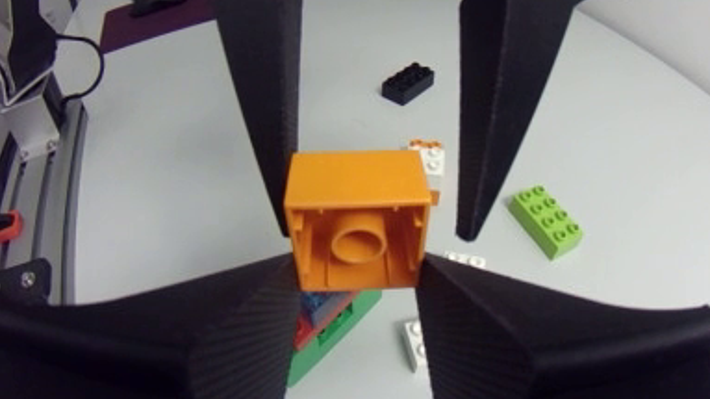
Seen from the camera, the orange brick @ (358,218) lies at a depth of 101 millimetres.
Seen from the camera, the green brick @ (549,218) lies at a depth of 320 millimetres.
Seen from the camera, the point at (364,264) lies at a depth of 108 millimetres.
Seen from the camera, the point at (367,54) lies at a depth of 552 millimetres.
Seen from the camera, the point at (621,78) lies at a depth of 511 millimetres.
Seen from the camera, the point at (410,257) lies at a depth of 105 millimetres.
